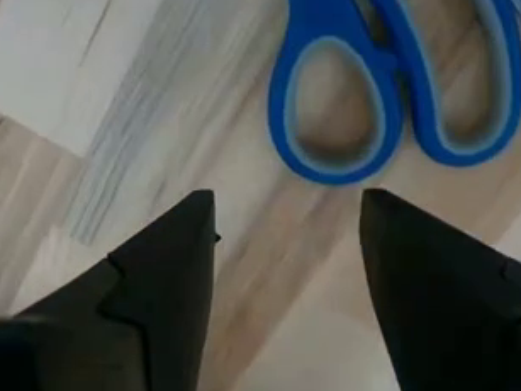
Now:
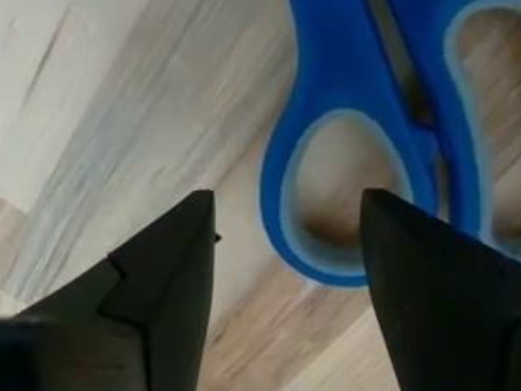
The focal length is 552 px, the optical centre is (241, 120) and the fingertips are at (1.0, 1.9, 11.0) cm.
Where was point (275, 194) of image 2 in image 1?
[280, 115]
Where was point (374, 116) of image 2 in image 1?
[349, 42]
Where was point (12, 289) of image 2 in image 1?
[69, 227]
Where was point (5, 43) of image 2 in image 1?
[64, 25]
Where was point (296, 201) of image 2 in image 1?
[296, 118]
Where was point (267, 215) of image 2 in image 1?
[275, 133]
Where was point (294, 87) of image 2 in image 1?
[288, 28]
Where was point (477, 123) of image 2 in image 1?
[423, 42]
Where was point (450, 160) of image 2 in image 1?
[407, 72]
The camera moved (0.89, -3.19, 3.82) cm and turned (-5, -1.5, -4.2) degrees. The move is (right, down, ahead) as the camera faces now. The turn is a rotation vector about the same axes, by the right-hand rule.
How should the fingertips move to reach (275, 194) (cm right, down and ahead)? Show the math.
Match in image 1: (280, 115)
Lens distortion: small
Corrected for the turn = (280, 115) rotated by (5, 1.5, 4.2) degrees = (297, 70)
Shift in y = 70 - 194 = -124 px
Pixels from centre = 70 - 120 = -50 px
Depth = (focal length · move down - pixels from centre · move ahead) / shift = (552 · (-3.19) - (-50) · 3.82) / (-124) = (-1760.88 - (-191)) / (-124) = -1569.88 / (-124) = 12.7 cm
Right of the camera = (x - centre x) · depth / focal length = (275 - 241) · 12.7 / 552 = 0.8 cm
Down from the camera = (y - centre y) · depth / focal length = (194 - 120) · 12.7 / 552 = 1.7 cm
From the fingertips = (right, down, depth) - fingertips = (0.8, 1.7, 12.7) - (1.0, 1.9, 11.0) = (-0.2, -0.2, 1.7) cm
Would closing now pinch that exact spot? no
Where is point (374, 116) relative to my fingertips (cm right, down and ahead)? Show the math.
Match in image 1: (349, 42)
Lens distortion: small
Corrected for the turn = (349, 42) rotated by (5, 1.5, 4.2) degrees = (373, 0)
Shift in y = 0 - 116 = -116 px
Pixels from centre = 0 - 120 = -120 px
Depth = (focal length · move down - pixels from centre · move ahead) / shift = (552 · (-3.19) - (-120) · 3.82) / (-116) = (-1760.88 - (-458.4)) / (-116) = -1302.48 / (-116) = 11.2 cm
Right of the camera = (x - centre x) · depth / focal length = (374 - 241) · 11.2 / 552 = 2.7 cm
Down from the camera = (y - centre y) · depth / focal length = (116 - 120) · 11.2 / 552 = -0.1 cm
From the fingertips = (right, down, depth) - fingertips = (2.7, -0.1, 11.2) - (1.0, 1.9, 11.0) = (1.7, -2.0, 0.2) cm
Would closing now pinch that exact spot? maybe
